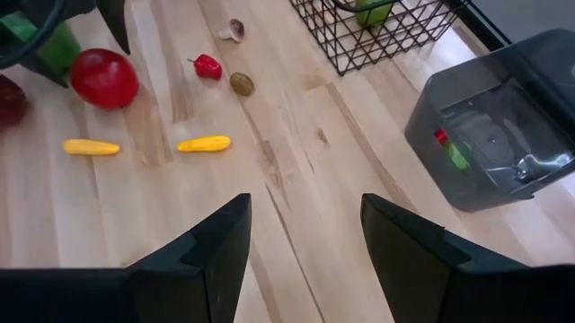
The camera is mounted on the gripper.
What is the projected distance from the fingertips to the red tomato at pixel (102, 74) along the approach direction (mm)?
Something like 241 mm.

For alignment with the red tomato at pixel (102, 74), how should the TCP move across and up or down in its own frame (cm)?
Go 21.6 cm to the left and 3.0 cm up.

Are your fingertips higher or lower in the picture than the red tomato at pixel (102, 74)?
The fingertips are lower in the picture.

